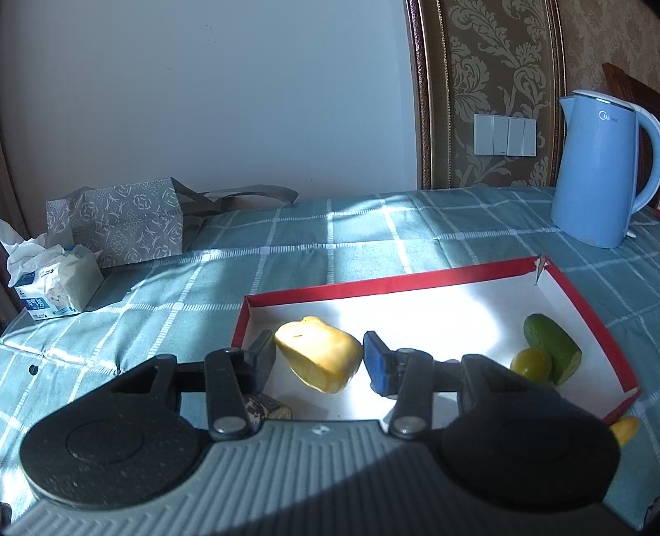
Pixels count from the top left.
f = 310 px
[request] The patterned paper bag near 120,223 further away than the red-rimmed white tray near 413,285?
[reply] yes
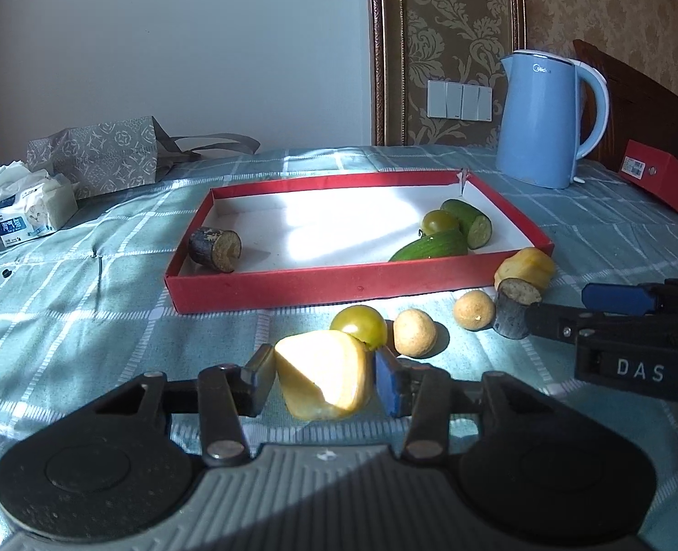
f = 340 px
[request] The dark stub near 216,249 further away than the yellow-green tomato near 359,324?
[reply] yes
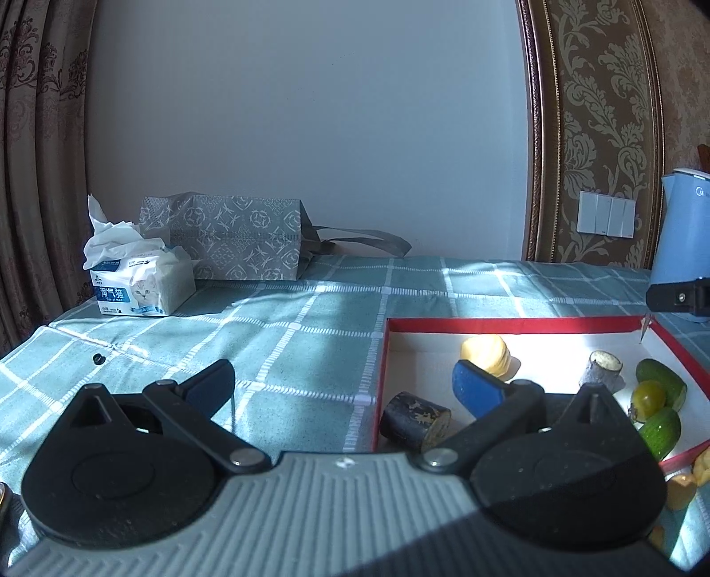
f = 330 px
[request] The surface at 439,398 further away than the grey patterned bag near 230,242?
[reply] no
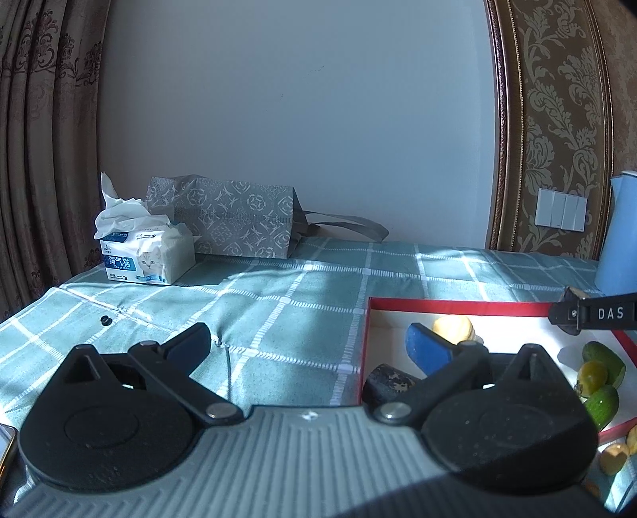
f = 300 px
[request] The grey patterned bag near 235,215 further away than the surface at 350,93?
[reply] no
